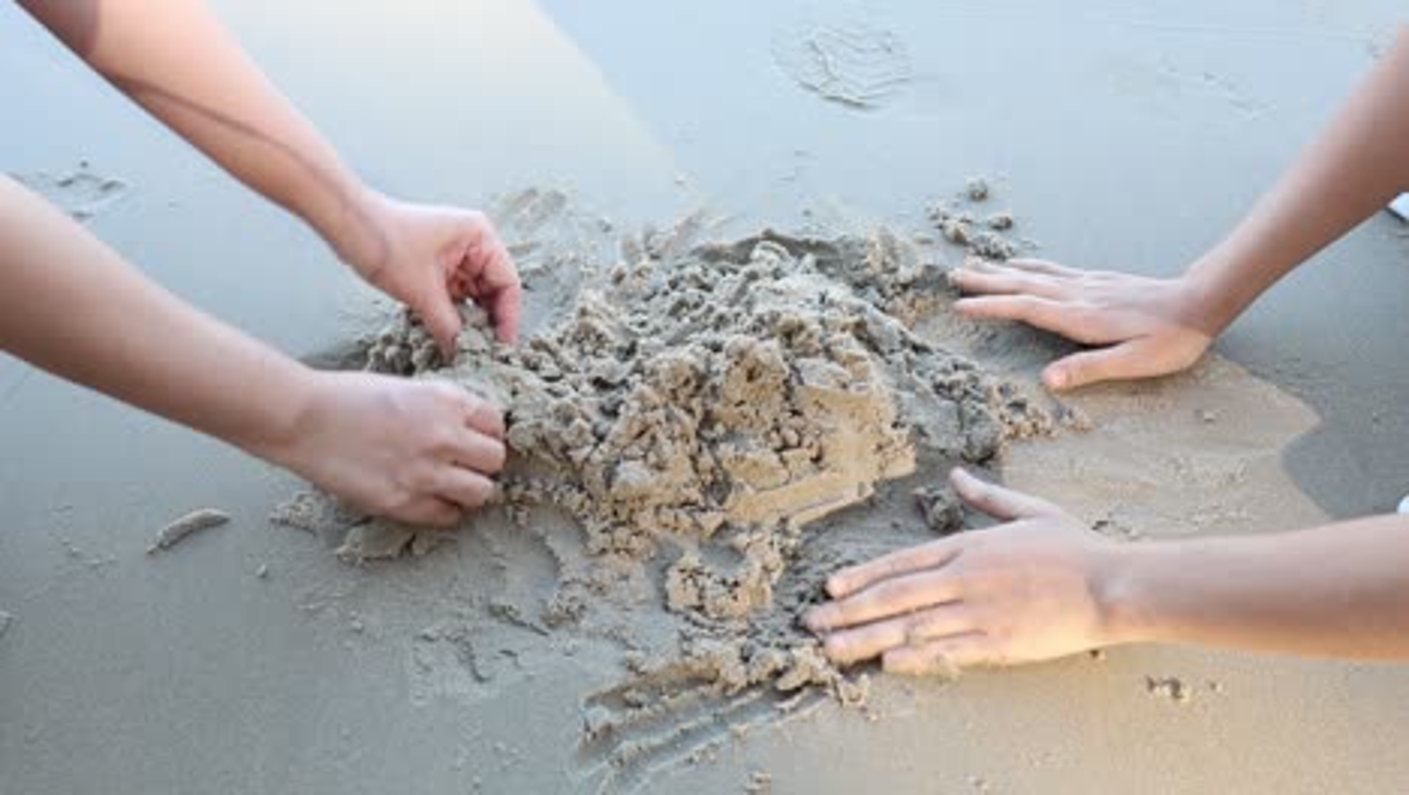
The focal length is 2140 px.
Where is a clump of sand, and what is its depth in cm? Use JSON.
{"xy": [724, 429], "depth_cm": 118.6}
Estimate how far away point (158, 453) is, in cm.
123.7
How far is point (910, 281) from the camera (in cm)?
133.7
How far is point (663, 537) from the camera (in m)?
1.16
